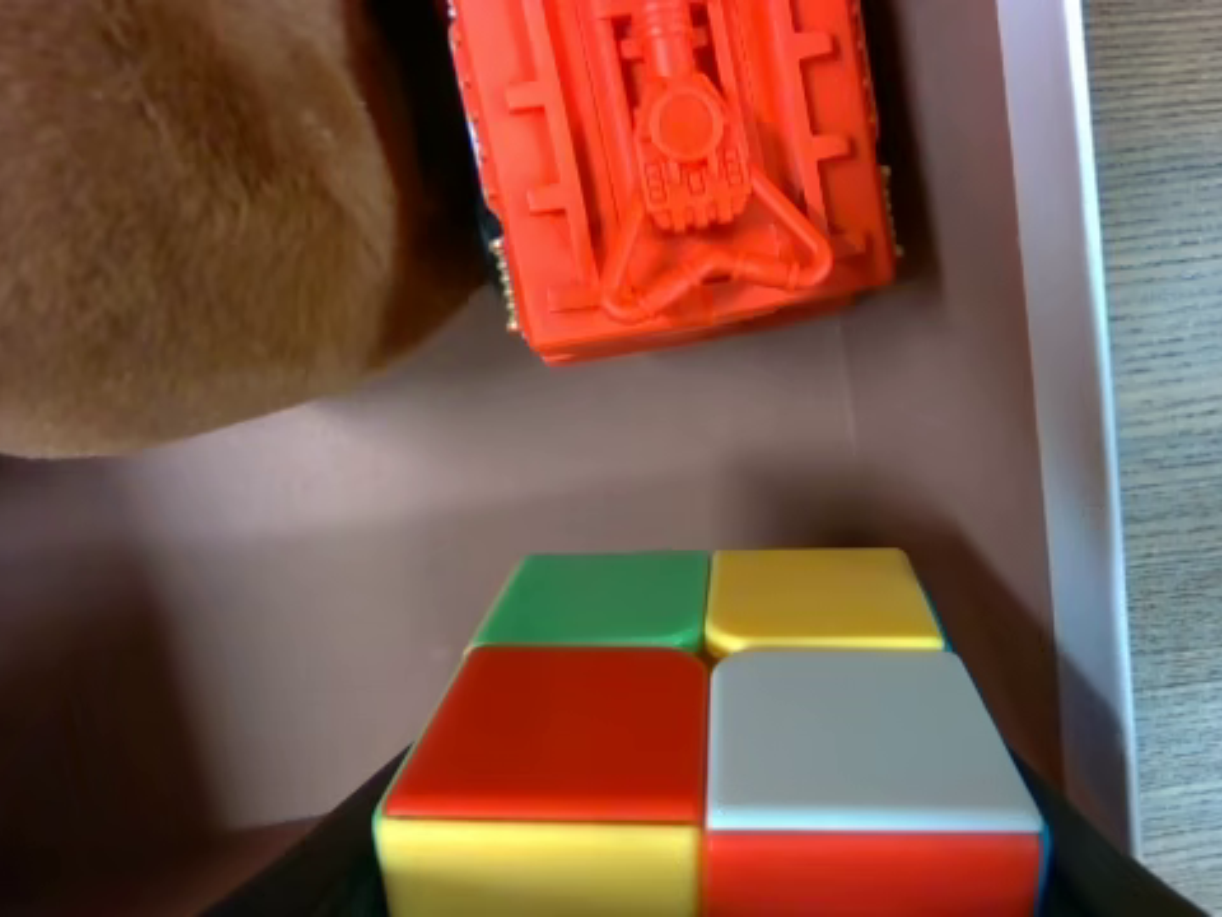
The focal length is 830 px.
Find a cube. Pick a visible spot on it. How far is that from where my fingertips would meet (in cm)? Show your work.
Where the fingertips would meet: pixel (705, 753), depth: about 9.5 cm
Cube: pixel (795, 599), depth: about 8.7 cm
Ahead = object depth - fingertip depth = 8.7 - 9.5 = -0.8 cm
Right of the fingertips: about 0.9 cm
Down from the fingertips: about -1.9 cm
Total distance = sqrt(ahead^2 + right^2 + down^2) = sqrt((-0.8)^2 + 0.9^2 + (-1.9)^2) = 2.2 cm
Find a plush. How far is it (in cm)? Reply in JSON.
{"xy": [189, 212], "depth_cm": 8.8}
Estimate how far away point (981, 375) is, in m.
0.10
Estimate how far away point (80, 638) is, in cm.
15.7
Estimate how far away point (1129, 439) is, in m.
0.17
